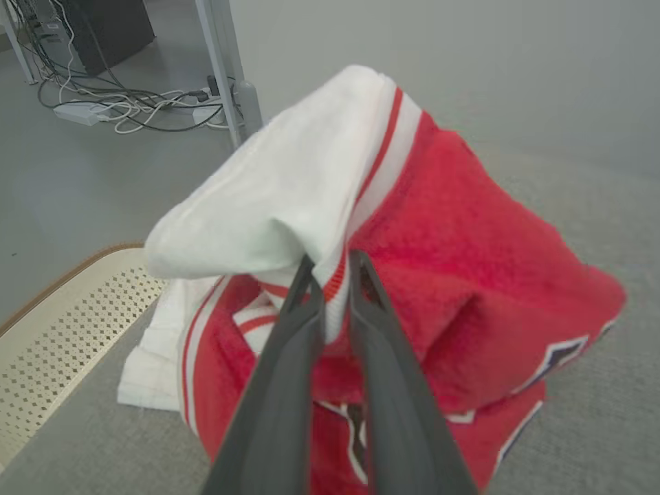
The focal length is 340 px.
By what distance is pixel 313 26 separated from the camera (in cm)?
55.8

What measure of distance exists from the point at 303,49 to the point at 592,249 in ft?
1.908

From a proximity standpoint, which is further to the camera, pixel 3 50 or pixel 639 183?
pixel 3 50

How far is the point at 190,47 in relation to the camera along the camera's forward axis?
1.588 m

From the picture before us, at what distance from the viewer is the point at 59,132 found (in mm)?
1175

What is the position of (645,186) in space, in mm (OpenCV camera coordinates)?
(237, -45, 232)

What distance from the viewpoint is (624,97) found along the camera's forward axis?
0.415 m

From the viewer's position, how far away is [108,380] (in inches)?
6.97

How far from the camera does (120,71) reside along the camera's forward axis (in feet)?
4.848

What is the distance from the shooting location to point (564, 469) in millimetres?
119

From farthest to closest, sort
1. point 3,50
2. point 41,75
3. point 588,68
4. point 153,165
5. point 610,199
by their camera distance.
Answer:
point 3,50
point 41,75
point 153,165
point 588,68
point 610,199

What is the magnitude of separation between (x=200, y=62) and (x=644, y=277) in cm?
169.2

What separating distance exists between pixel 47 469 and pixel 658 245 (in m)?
0.345

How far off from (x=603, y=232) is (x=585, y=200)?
3.4cm

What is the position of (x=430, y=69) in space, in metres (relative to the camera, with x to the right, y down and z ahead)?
(0.160, -0.283, 0.514)

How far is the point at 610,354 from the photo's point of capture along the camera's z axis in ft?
0.477

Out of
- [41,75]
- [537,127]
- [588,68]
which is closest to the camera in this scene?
[588,68]

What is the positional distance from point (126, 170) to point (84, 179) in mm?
117

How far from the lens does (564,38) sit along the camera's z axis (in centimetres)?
40.5

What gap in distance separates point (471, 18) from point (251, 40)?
40.6 cm

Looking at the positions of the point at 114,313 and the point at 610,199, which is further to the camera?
the point at 114,313

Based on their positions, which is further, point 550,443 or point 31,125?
point 31,125

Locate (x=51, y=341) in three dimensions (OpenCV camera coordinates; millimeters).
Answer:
(-403, 136, 492)
